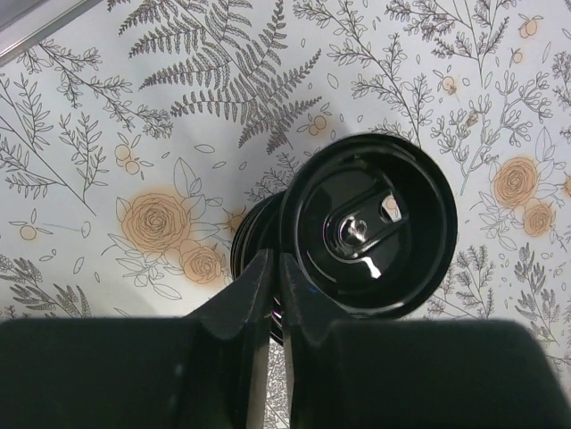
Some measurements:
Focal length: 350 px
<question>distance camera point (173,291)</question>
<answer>240 mm.</answer>
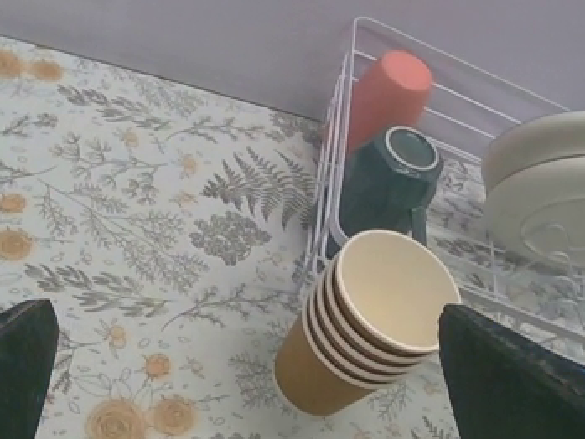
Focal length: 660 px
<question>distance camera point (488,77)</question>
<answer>708 mm.</answer>
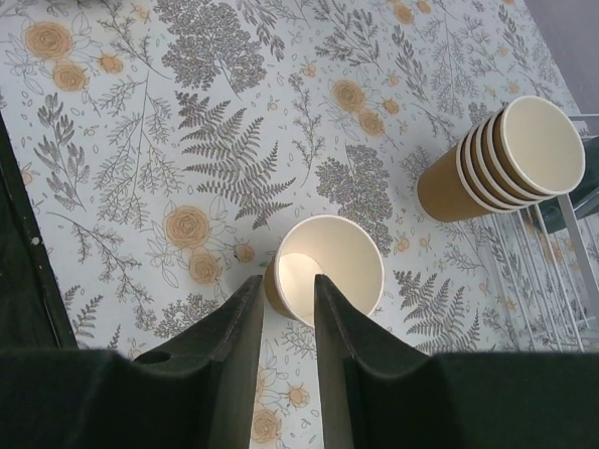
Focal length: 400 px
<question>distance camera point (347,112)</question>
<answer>450 mm.</answer>
